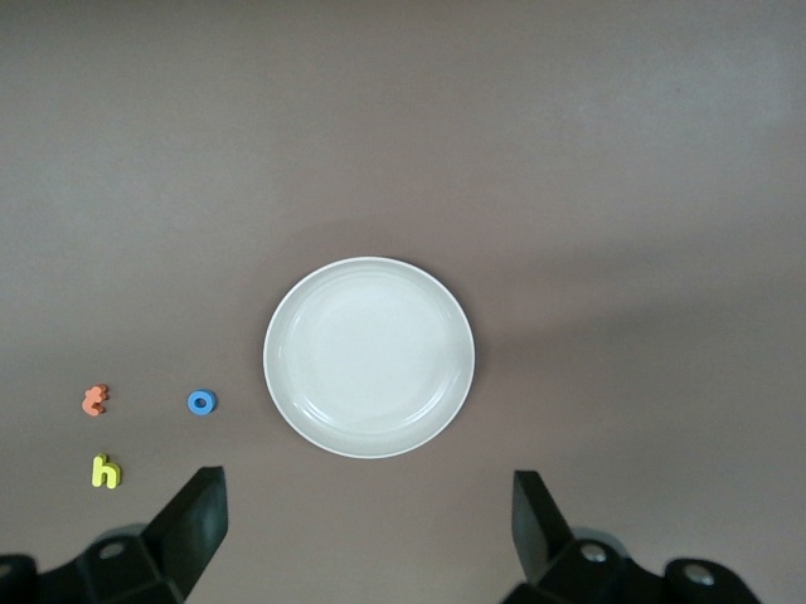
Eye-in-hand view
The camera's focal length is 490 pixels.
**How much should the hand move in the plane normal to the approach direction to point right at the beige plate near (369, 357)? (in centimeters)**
left 2.2 and down 3.0

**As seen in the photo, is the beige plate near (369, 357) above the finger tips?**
yes

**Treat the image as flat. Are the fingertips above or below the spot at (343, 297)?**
below

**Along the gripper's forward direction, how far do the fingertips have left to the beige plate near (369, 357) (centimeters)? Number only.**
31.5

